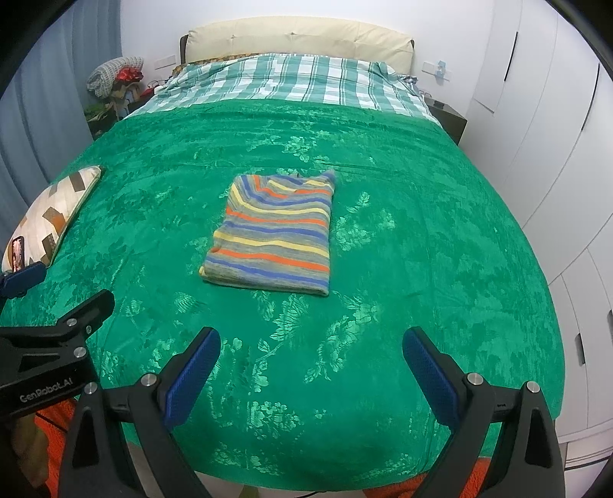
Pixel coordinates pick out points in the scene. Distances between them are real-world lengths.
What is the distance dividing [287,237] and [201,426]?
1.024 ft

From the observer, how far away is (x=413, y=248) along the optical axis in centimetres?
40.7

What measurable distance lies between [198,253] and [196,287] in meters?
0.07

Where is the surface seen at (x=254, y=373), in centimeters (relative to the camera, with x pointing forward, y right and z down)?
(27.2, -7.1, 14.1)

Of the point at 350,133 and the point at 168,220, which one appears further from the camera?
the point at 350,133

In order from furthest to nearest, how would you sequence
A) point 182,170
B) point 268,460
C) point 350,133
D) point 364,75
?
point 364,75 → point 350,133 → point 182,170 → point 268,460

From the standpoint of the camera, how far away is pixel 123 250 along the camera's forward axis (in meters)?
0.36

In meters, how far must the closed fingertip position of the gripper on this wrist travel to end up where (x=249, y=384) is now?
0.19

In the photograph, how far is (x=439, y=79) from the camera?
125.4cm

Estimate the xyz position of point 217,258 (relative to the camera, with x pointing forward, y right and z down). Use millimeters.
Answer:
(341, -141, -6)

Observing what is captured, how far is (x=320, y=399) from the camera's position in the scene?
0.26 m

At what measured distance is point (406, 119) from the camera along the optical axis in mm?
852

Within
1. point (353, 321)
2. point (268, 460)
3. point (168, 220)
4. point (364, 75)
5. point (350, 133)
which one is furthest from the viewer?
point (364, 75)

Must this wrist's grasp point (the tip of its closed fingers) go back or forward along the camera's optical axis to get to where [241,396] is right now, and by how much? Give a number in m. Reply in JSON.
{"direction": "forward", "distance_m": 0.124}

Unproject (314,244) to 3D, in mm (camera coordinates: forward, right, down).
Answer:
(379, 7, -29)

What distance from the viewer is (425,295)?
353 mm

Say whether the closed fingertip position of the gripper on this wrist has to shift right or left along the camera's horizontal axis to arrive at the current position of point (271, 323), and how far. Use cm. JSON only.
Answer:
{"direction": "left", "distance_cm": 5.4}

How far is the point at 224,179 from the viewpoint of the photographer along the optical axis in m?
0.48

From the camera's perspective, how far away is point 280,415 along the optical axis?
0.24 metres

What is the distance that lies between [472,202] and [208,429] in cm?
73.3

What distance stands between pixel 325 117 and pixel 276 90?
50.5 cm

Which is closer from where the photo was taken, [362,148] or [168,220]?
[168,220]

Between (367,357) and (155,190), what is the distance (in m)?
0.56

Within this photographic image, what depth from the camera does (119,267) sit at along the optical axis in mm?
335

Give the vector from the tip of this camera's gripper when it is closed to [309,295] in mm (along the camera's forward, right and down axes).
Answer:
(213, -2, 11)

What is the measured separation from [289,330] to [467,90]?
2.25 meters
